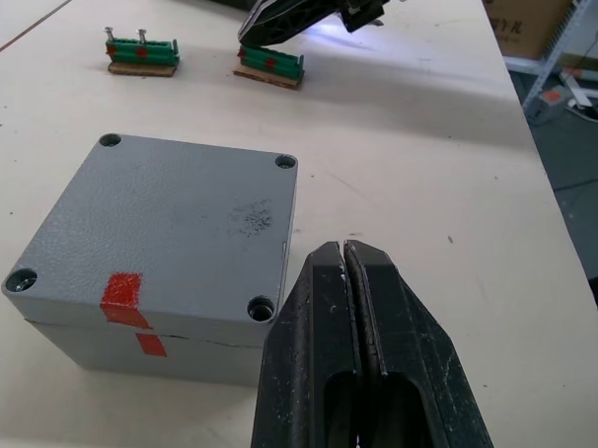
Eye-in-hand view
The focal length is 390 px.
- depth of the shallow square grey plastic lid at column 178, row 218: 125 mm.
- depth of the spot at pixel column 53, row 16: 307 mm.
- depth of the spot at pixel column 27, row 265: 109 mm.
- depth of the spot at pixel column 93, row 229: 120 mm.
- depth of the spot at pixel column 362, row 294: 72 mm.
